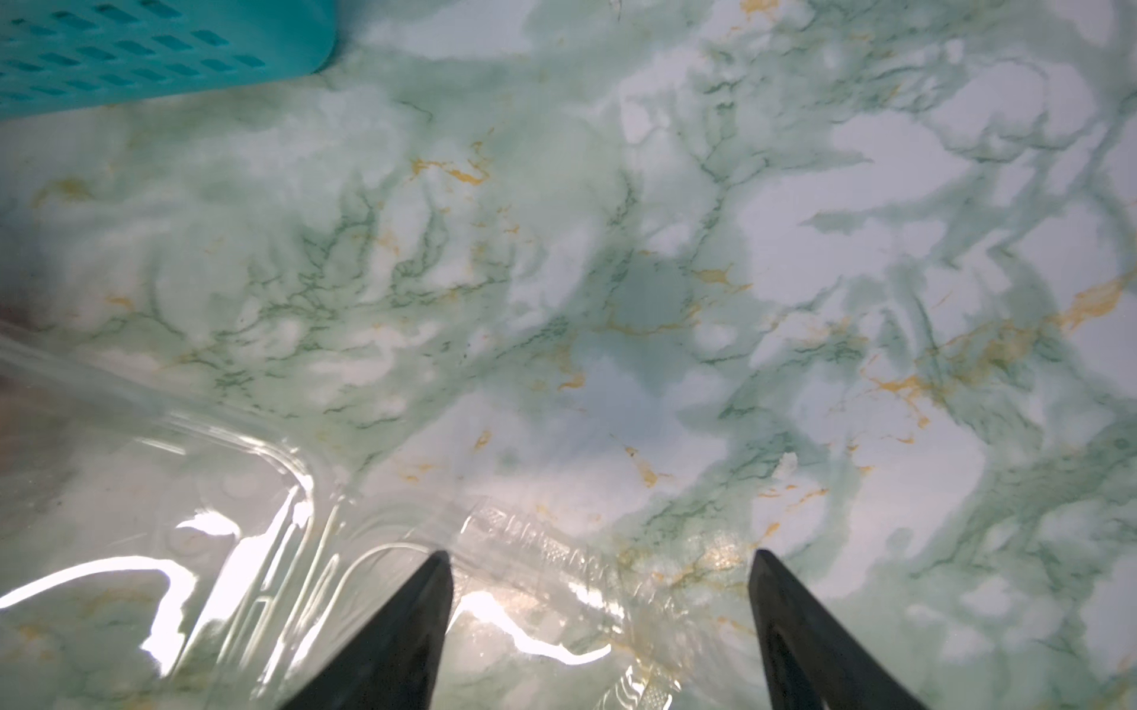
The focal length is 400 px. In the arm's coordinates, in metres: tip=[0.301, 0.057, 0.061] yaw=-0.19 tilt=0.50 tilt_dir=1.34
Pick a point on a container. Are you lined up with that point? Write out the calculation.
Container: at (199, 560)
Going straight down, the gripper lands at: (588, 497)
Offset right in the image ≈ -0.143 m
Offset up in the image ≈ -0.021 m
Image right, in the arm's axes = (cos(yaw), sin(yaw)) = (cos(-0.19), sin(-0.19)) = (0.982, -0.189)
Image up, in the arm's axes = (-sin(yaw), cos(yaw)) = (0.189, 0.982)
Move = offset right × image right + offset up × image up = -0.143 × (0.982, -0.189) + (-0.021) × (0.189, 0.982) = (-0.144, 0.006) m
New position = tip + move = (0.301, 0.057) + (-0.144, 0.006) = (0.157, 0.063) m
Length of the move = √((-0.144)² + 0.006²) = 0.144 m
Lined up (within 0.02 m)? 0.144 ≥ 0.02, so no
